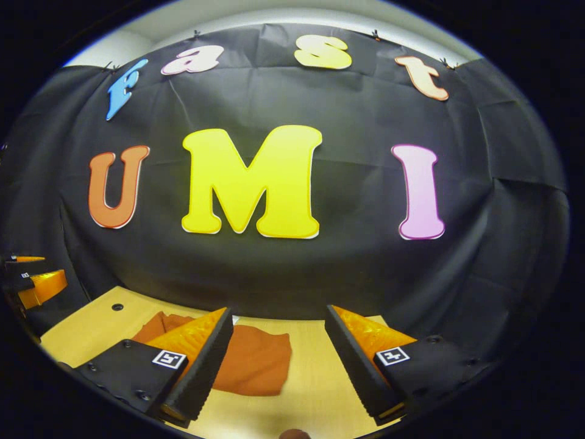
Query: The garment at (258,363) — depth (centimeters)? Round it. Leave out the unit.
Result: 36
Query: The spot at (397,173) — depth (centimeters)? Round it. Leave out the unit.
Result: 47
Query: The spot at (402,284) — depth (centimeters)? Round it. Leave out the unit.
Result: 53
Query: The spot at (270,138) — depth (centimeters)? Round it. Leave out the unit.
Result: 45
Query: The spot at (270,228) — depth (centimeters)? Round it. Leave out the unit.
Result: 46
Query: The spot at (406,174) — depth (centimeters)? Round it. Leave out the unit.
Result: 47
